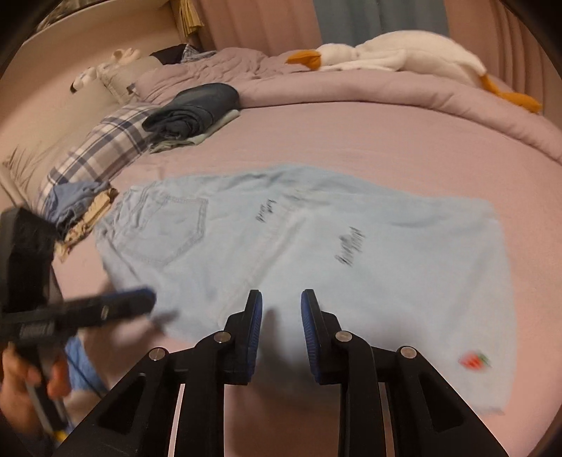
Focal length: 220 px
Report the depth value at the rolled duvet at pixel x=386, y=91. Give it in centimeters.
36.0 cm
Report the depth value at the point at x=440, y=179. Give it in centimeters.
20.3 cm
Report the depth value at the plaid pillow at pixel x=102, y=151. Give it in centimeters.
45.6 cm
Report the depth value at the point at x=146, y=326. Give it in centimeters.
17.0 cm
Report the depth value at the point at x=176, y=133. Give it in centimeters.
43.1 cm
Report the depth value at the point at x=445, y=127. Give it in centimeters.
28.3 cm
